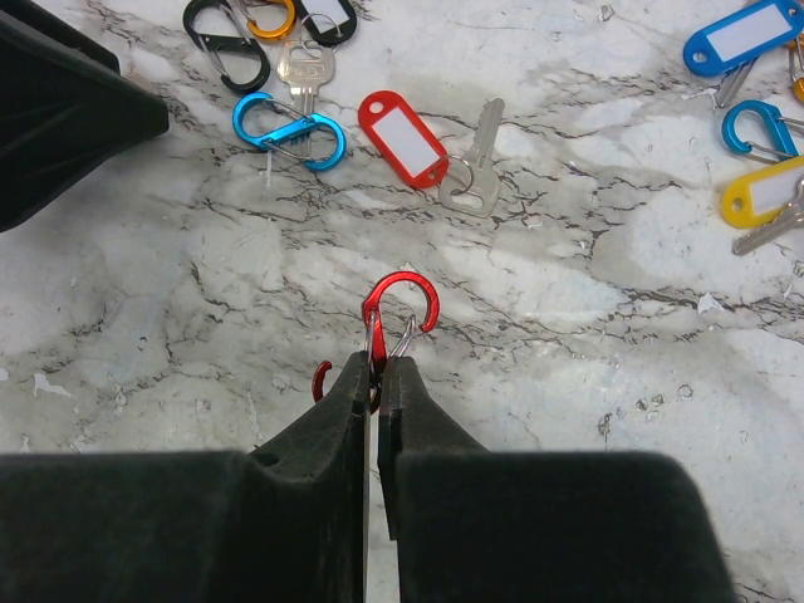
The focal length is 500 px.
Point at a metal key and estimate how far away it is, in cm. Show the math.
Location: (308, 72)
Edges: (294, 98), (315, 43)
Size in the image = sqrt((315 - 294)**2 + (98 - 43)**2) = 59 px
True size ~ 2.7 cm
Depth = focal length * true size / size in the image = 500 * 2.7 / 59 = 22.9 cm
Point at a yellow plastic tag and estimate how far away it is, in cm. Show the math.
Location: (755, 197)
Edges: (758, 171), (774, 217)
Size in the image = sqrt((774 - 758)**2 + (217 - 171)**2) = 49 px
True size ~ 2.1 cm
Depth = focal length * true size / size in the image = 500 * 2.1 / 49 = 21.4 cm
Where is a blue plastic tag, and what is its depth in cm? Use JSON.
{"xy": [766, 24], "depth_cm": 20.6}
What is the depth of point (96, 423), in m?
0.202
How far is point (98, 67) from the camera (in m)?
0.155
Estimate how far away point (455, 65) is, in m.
0.214
